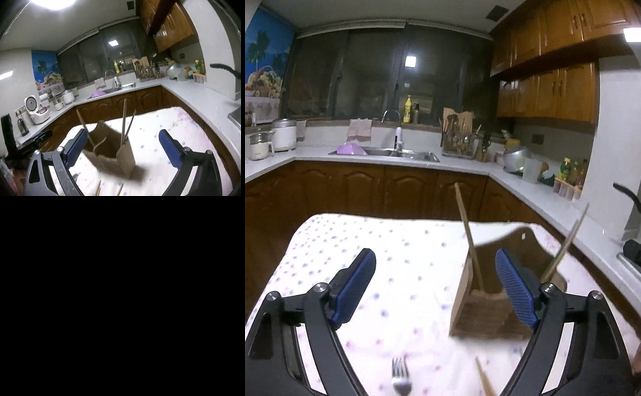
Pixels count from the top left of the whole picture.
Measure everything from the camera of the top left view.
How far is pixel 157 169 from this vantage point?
0.223 metres

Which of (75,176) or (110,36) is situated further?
(110,36)

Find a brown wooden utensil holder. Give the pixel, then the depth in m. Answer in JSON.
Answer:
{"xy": [111, 149], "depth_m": 0.262}

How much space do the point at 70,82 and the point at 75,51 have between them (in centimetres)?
81.6

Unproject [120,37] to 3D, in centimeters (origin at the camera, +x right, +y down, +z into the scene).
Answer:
(-3.0, -141.0, 161.8)

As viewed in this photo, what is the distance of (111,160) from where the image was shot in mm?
193

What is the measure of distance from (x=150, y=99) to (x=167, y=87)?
411 millimetres

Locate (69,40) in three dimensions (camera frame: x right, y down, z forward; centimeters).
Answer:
(-127.8, -153.5, 158.3)

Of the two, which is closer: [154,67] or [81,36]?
[154,67]

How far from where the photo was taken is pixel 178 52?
3.990 feet

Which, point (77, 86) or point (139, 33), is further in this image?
point (77, 86)

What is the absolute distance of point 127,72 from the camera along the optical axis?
1.676 m

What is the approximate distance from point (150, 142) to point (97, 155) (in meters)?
0.229

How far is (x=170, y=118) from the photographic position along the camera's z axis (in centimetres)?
44.1

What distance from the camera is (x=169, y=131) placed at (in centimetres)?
36.9

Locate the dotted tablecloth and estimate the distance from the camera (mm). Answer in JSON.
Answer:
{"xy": [150, 135], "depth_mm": 387}

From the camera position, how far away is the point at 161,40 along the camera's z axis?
1154 millimetres

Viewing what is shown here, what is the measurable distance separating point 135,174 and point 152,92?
1.107 metres

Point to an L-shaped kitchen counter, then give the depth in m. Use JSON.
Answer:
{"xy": [188, 90], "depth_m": 0.601}

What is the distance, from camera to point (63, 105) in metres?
1.447
